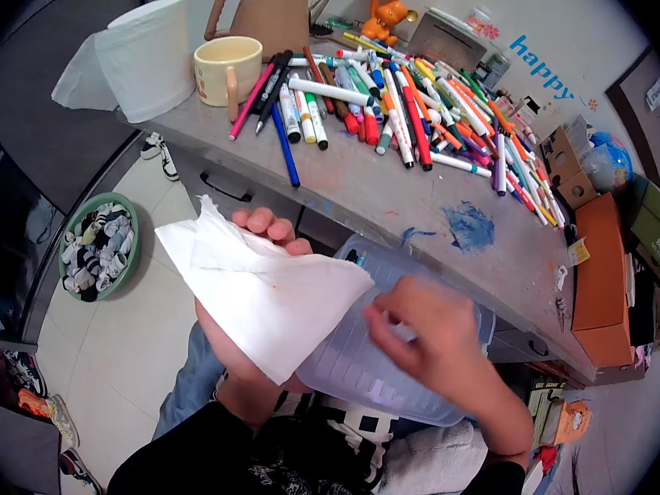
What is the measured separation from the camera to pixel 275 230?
0.170 meters

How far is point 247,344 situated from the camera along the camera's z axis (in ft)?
0.550

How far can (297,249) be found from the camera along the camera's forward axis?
18.0 centimetres

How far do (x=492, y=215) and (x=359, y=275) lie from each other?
0.268 m

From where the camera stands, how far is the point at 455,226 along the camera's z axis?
29.8 centimetres

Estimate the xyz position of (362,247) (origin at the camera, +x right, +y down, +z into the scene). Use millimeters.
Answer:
(46, -1, 353)

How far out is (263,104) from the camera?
279 millimetres

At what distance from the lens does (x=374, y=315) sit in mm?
197

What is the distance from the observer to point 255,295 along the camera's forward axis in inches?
7.28

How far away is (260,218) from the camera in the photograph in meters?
0.172

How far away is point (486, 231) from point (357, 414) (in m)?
0.401

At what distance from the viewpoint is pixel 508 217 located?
345 millimetres

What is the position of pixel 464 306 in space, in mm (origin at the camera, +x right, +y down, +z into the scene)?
(104, 45, 173)

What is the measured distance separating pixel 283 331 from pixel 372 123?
0.280 meters

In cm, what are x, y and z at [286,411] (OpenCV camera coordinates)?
(-8.0, 30.9, 40.3)
